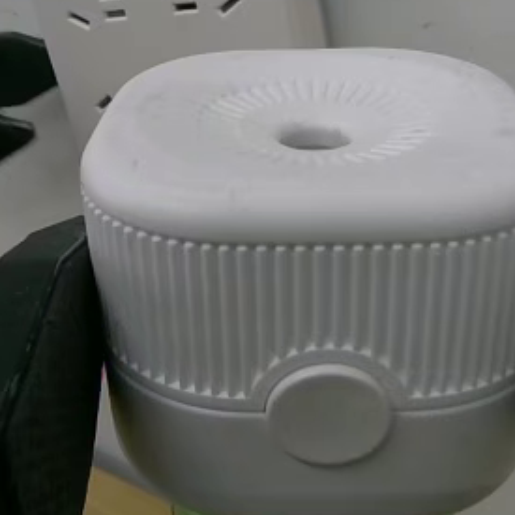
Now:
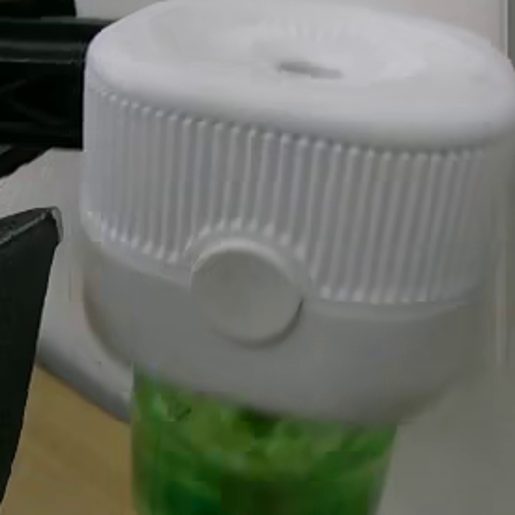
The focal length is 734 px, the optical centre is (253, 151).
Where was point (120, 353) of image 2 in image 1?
moved
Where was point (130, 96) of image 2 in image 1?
moved
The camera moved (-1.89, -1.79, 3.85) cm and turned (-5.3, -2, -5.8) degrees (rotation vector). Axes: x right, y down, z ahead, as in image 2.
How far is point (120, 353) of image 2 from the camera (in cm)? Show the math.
Same point in image 1: it moved, so can't triangulate
Depth by eye ≈ 10.2 cm
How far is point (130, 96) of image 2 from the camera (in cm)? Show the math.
Same point in image 1: it moved, so can't triangulate
Depth by eye ≈ 8.8 cm
